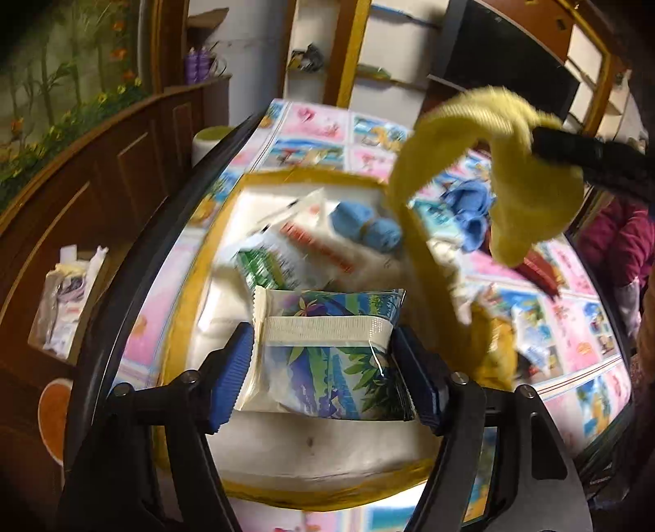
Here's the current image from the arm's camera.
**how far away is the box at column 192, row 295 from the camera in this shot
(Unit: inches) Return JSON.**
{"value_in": 6.2}

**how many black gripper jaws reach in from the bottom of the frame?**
two

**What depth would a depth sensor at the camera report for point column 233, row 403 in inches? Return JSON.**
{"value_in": 3.1}

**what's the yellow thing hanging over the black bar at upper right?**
It's a yellow fabric item, like a towel or cloth.

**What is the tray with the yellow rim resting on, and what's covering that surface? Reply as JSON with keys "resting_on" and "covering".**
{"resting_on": "table", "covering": "colourful printed tablecloth"}

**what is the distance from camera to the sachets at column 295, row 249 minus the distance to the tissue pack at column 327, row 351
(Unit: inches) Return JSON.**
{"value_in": 4.4}

